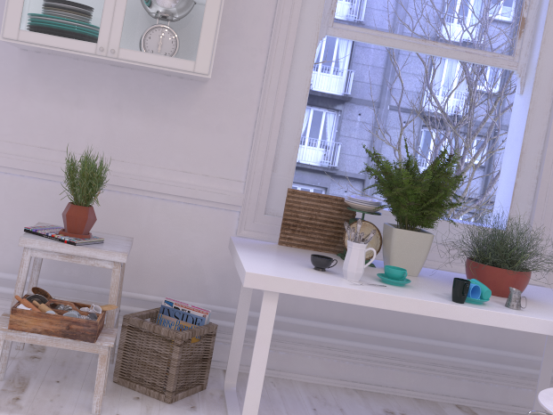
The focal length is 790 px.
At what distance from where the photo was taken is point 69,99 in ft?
11.1

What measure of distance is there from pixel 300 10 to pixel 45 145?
128cm

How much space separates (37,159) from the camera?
11.1ft

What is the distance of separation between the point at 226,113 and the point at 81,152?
0.66 meters

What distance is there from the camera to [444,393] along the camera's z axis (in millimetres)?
3709

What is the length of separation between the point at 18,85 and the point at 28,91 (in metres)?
0.05

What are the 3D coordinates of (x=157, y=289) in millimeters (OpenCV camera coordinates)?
(-532, 365, 3523)

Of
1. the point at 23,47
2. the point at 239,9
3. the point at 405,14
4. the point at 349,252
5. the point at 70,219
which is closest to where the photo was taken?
the point at 349,252

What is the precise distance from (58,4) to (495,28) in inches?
79.7

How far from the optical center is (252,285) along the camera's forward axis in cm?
254

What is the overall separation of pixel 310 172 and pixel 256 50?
3.53 m

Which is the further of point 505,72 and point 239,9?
point 505,72

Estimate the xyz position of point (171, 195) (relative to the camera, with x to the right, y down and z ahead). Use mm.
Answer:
(-463, -53, 3467)

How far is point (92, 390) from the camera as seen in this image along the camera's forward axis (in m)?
2.98

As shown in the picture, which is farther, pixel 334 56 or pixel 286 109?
pixel 334 56

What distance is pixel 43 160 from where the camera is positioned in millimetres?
3373

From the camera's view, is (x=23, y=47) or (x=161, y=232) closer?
(x=23, y=47)

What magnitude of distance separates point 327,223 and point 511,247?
2.35 ft

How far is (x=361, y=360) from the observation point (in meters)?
3.67

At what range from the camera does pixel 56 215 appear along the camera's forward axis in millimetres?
3429

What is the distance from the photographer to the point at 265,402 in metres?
3.23

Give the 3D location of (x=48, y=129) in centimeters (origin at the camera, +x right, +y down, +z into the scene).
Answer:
(-99, -34, 338)

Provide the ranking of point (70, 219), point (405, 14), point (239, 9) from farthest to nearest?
point (405, 14), point (239, 9), point (70, 219)
